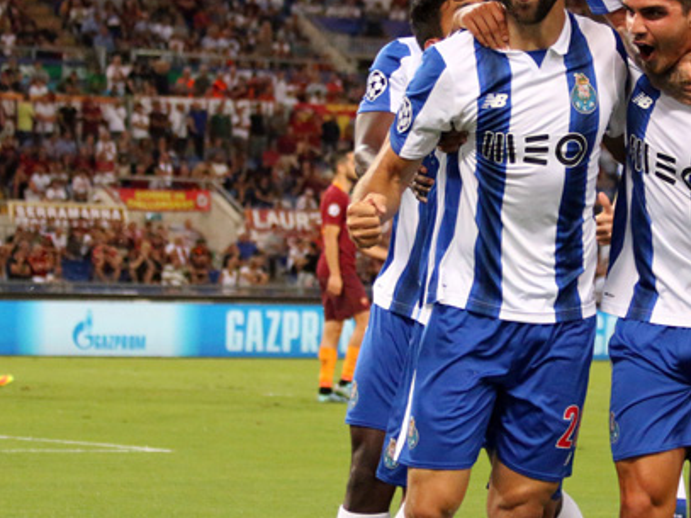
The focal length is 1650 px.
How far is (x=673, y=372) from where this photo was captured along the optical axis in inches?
201

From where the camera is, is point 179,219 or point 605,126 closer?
point 605,126

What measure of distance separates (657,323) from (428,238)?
2.57 feet

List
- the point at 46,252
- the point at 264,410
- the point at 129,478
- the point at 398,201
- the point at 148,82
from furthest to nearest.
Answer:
1. the point at 148,82
2. the point at 46,252
3. the point at 264,410
4. the point at 129,478
5. the point at 398,201

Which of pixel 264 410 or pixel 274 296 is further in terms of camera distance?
pixel 274 296

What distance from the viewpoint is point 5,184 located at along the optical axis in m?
25.8

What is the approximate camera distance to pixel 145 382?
19022mm

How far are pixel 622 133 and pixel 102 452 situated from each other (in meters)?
7.21

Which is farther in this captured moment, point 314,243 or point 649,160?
point 314,243

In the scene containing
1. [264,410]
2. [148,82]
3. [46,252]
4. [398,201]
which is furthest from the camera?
[148,82]

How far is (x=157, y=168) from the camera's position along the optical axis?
26199 millimetres

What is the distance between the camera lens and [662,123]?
5194 mm

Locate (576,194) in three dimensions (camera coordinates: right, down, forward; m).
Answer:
(0.71, -0.20, 5.08)

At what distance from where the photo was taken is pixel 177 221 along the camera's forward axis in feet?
81.7

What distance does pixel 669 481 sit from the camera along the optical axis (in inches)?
199

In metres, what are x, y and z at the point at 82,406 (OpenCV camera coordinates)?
(-2.45, 1.37, 15.73)

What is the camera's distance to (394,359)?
5.77 metres

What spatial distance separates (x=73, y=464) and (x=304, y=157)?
1700 centimetres

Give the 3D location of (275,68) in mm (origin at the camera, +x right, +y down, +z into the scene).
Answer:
(-1261, -3445, 29954)

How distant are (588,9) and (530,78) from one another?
877mm

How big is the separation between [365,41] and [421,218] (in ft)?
86.6

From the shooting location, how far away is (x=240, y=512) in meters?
9.12

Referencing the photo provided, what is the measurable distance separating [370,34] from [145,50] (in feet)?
17.3
